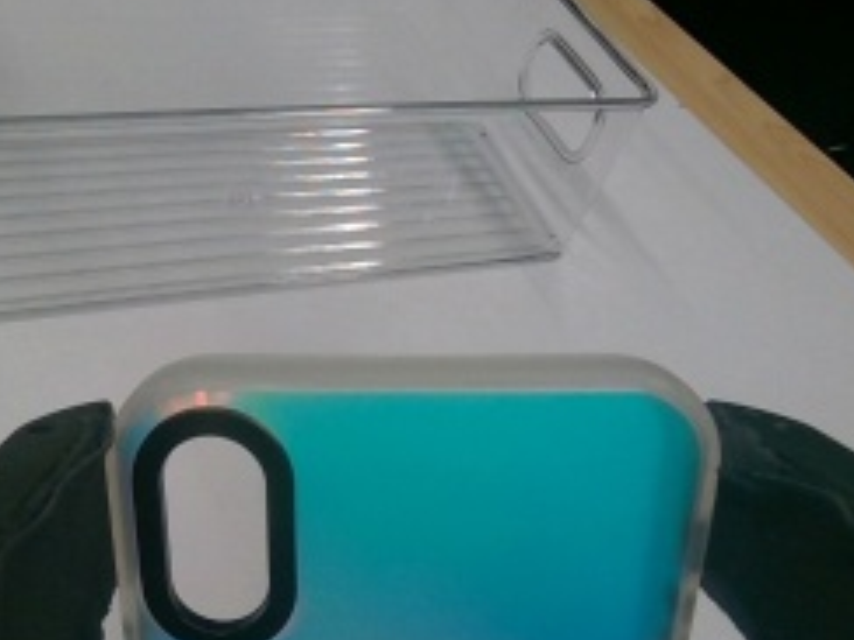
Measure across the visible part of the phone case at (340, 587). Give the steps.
True size ≈ 6.2 cm
Edges: (124, 587), (694, 587)
Apparent size = 694 - 124 = 570 px
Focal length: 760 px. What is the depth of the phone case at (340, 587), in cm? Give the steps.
Depth = focal length × true size / apparent size = 760 × 6.2 / 570 = 8.3 cm
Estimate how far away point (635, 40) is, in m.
0.481
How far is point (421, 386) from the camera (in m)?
0.076
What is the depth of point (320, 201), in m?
0.305
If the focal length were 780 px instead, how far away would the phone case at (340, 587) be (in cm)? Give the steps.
Depth = focal length × true size / apparent size = 780 × 6.2 / 570 = 8.5 cm
